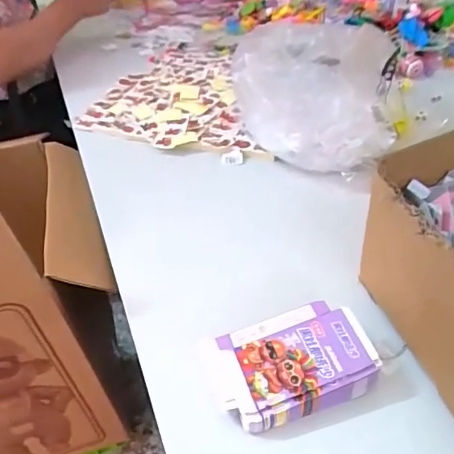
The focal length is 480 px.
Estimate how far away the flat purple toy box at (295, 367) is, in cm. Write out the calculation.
Endpoints: (218, 394), (369, 339)
True size ≈ 15.2 cm
Apparent size = √((369 - 218)² + (394 - 339)²) = 161 px
Distance from the camera = focal length · true size / apparent size = 480 · 15.2 / 161 = 45.3 cm
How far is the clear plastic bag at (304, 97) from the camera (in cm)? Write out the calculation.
Endpoints: (235, 95), (392, 96)
True size ≈ 23.1 cm
Apparent size = √((392 - 235)² + (96 - 95)²) = 157 px
Distance from the camera = focal length · true size / apparent size = 480 · 23.1 / 157 = 70.6 cm
